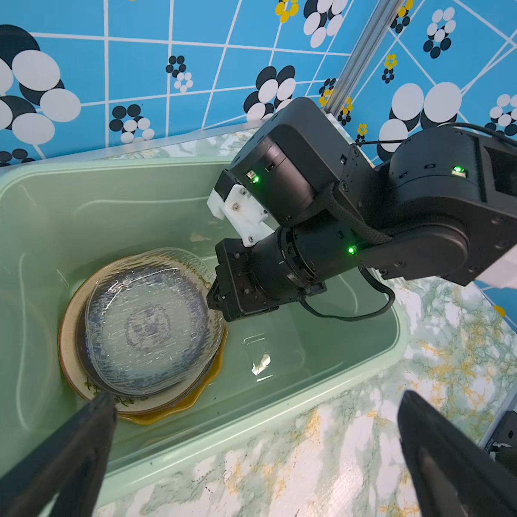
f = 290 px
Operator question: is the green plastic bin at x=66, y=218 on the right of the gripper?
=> no
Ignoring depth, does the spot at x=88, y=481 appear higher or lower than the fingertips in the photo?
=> lower
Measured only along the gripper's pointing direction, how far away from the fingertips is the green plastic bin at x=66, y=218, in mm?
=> about 222 millimeters
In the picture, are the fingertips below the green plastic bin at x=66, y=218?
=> yes
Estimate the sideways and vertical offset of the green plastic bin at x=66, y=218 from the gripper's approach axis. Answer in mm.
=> 196 millimeters to the left / 28 millimeters down
